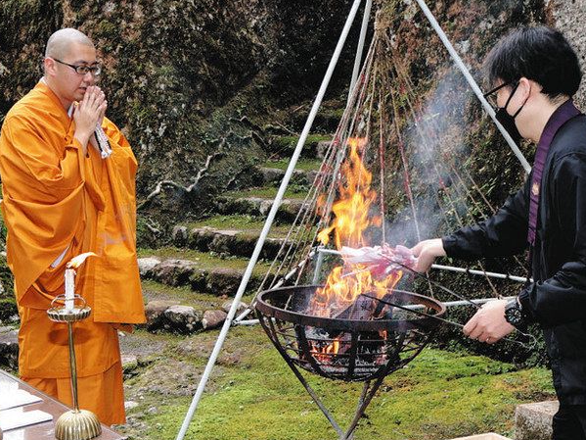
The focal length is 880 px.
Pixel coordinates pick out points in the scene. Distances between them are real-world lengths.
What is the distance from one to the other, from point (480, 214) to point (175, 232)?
4.25 metres

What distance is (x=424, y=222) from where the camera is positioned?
8105mm

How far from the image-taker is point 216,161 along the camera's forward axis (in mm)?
11188

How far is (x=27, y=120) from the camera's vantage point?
5020mm

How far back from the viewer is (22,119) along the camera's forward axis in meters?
5.01

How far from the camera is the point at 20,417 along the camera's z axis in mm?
3470

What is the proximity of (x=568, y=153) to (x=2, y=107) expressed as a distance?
34.5 feet

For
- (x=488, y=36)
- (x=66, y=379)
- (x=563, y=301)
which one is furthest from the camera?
(x=488, y=36)

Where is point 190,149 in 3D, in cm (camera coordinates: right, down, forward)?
(-130, -88, 1109)

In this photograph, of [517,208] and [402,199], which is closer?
[517,208]

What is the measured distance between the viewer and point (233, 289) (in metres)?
8.93

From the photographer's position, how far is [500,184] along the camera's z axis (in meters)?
7.61

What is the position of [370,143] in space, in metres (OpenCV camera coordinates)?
(0.76, -0.76, 8.88)

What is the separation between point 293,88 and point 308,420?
6982mm

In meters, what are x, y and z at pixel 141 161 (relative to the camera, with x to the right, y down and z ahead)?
(-1.90, -0.73, 11.02)

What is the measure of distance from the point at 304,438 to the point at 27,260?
213cm

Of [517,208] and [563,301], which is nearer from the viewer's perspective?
[563,301]

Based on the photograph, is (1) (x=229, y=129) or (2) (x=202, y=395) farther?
(1) (x=229, y=129)

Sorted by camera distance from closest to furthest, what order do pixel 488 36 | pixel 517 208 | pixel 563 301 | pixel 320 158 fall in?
pixel 563 301 < pixel 517 208 < pixel 488 36 < pixel 320 158

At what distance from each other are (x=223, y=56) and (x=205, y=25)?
448 mm

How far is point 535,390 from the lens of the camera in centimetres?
650

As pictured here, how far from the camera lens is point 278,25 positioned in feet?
40.1

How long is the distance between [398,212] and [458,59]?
9.90ft
